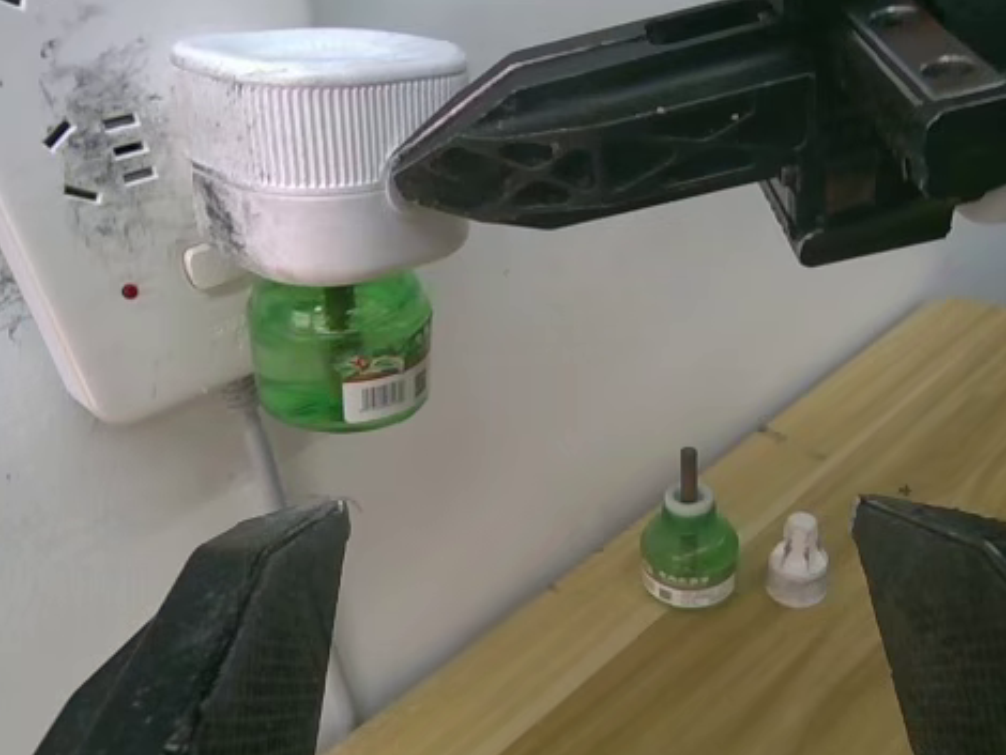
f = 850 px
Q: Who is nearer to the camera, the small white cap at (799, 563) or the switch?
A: switch
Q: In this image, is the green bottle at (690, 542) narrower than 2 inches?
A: yes
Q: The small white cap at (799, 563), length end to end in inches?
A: 1.6
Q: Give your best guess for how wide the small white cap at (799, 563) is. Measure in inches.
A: 1.0
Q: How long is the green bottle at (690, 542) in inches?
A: 2.8
